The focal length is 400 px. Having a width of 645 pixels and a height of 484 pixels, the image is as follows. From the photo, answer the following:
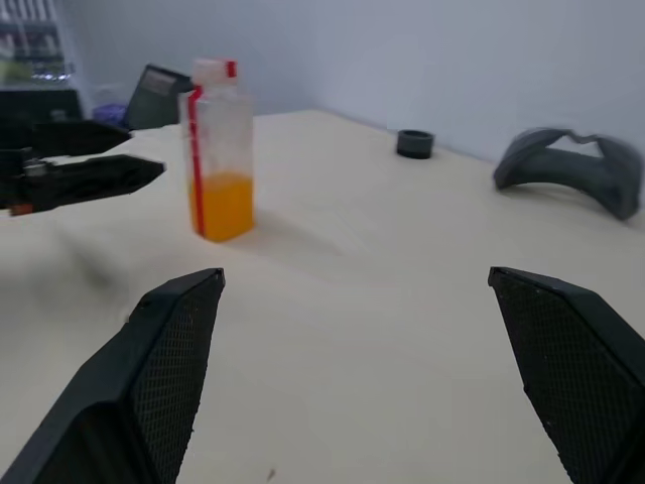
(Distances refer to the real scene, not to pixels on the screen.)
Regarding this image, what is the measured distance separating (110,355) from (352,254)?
0.326m

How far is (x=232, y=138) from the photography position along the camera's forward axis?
1.194 feet

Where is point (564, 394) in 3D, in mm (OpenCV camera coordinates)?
(45, 28, 73)

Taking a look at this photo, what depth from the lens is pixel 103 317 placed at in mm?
281

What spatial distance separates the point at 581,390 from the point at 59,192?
1.009ft

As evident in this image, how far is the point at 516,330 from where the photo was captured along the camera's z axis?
0.091 metres

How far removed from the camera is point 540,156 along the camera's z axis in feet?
1.717

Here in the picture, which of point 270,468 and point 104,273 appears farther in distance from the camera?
point 104,273

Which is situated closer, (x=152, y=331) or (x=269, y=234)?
(x=152, y=331)

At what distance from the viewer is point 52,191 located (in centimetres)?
26.4

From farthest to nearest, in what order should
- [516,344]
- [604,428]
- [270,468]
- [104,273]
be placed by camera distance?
[104,273] → [270,468] → [516,344] → [604,428]

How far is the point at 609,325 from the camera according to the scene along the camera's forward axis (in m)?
0.068

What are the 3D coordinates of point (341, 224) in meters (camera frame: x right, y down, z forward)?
(0.022, -0.020, 0.438)

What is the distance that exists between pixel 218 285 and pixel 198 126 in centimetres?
27.6

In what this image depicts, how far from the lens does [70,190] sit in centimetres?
27.2

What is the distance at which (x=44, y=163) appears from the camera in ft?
0.854

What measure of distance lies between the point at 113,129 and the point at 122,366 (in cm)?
34.5

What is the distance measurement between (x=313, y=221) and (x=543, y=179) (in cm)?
35.2

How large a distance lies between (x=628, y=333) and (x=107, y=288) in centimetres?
32.9

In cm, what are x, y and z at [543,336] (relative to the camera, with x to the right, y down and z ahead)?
(4.5, 1.9, 8.0)

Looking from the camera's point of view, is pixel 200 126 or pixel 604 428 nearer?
pixel 604 428

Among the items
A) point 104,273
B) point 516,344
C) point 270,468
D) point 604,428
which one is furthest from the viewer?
point 104,273

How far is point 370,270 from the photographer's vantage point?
36.0 centimetres
